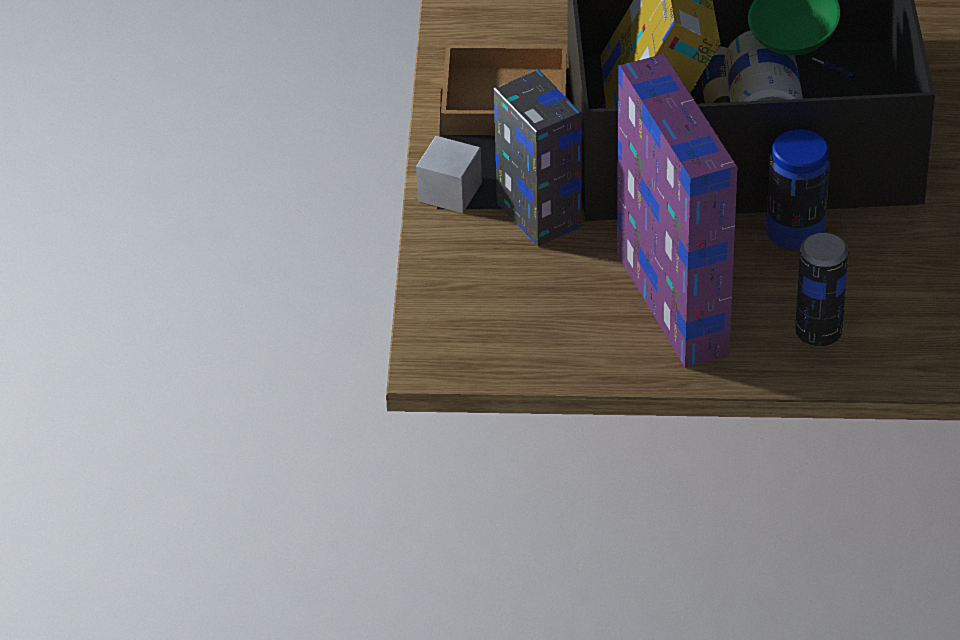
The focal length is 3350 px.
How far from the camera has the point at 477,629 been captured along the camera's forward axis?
4.408 meters

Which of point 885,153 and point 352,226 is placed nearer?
point 885,153

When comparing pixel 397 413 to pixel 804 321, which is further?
pixel 397 413

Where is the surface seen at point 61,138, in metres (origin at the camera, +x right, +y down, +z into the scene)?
(-0.640, -0.278, 5.118)

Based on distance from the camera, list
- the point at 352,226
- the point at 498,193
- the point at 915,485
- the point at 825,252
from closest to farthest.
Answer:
the point at 825,252, the point at 498,193, the point at 915,485, the point at 352,226

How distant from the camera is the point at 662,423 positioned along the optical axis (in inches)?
183.65

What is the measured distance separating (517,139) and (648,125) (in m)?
0.232

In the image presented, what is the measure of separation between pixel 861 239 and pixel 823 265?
0.753 ft

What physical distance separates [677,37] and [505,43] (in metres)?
0.386

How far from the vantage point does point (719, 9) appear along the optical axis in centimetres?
409.0

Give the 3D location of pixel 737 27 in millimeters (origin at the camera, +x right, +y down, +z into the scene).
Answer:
(316, -359, 4111)

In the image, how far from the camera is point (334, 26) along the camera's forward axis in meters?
5.293

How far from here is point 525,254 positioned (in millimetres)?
3886

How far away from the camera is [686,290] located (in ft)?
12.026

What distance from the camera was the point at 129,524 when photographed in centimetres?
455.4

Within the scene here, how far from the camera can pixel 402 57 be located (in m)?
5.235

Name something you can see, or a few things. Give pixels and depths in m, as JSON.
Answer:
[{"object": "block", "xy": [449, 174], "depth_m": 3.901}, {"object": "plug", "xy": [834, 68], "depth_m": 4.094}]

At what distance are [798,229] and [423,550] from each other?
0.896 metres
